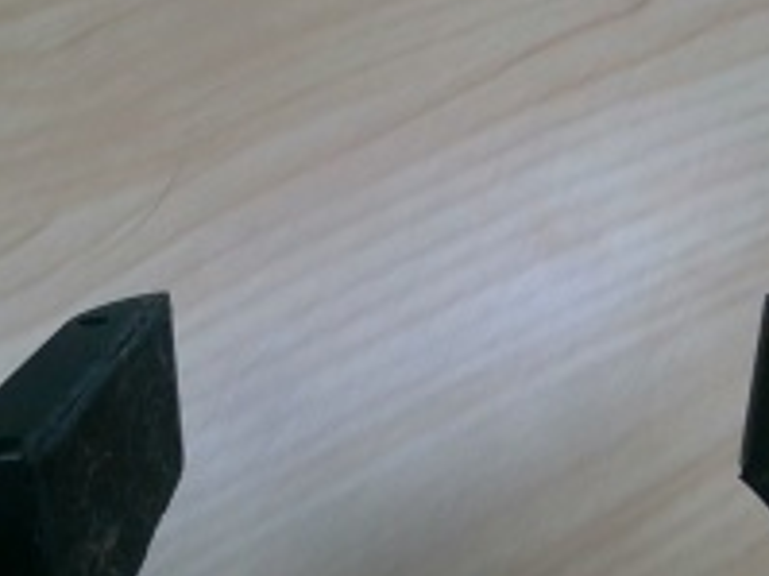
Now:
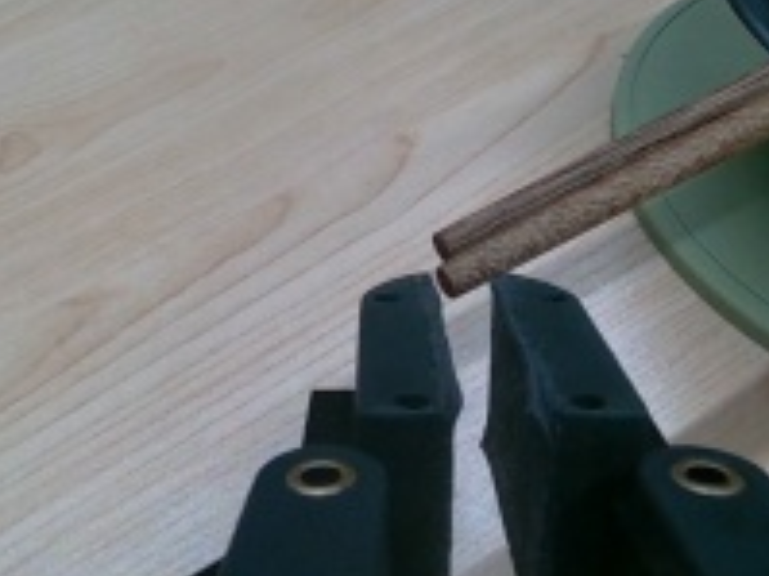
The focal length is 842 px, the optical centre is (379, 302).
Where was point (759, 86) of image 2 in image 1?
out of view
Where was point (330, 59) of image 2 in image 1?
out of view
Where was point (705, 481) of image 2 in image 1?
on the gripper
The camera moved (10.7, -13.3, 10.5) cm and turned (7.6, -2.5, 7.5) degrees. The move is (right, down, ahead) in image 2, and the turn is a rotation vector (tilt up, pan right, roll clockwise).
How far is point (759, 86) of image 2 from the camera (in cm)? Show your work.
Match in image 1: out of view, so can't triangulate
Depth ≈ 10.4 cm
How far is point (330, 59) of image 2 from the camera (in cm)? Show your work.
Match in image 1: out of view, so can't triangulate
Depth ≈ 22.7 cm
